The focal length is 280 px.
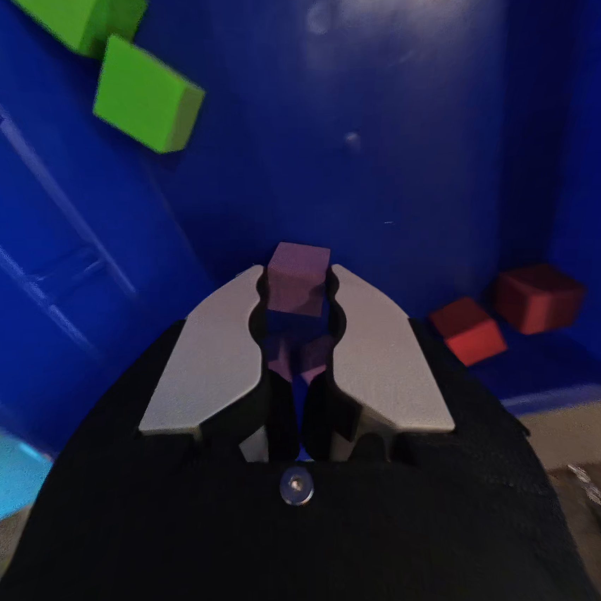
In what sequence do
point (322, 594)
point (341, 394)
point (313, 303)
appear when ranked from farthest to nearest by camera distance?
point (313, 303) > point (341, 394) > point (322, 594)

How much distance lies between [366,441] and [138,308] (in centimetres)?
9.4

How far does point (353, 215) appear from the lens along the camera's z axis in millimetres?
142

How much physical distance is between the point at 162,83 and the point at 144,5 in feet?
0.120

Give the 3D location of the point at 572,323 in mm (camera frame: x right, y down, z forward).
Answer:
(143, 12, 151)

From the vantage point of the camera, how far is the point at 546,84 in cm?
11.3

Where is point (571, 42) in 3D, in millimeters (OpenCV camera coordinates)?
(104, -99, 106)

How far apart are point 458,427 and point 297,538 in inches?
1.60

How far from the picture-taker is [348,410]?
0.070m

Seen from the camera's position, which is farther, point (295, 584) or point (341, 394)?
point (341, 394)

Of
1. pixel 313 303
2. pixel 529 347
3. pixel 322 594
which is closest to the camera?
pixel 322 594

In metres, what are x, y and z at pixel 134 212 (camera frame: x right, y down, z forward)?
(-0.070, -0.037, 0.117)

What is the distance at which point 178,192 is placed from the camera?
0.136m

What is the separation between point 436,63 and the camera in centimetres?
11.0

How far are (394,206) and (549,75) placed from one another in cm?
7.5

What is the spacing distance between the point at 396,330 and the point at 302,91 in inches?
4.10

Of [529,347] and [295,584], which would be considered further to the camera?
[529,347]

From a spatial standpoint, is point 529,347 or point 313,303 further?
point 529,347

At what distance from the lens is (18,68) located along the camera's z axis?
8.4 centimetres

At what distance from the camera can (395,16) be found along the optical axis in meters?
0.103

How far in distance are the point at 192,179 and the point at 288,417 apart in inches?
4.53

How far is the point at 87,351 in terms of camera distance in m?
0.087

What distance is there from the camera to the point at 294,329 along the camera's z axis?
0.591 ft
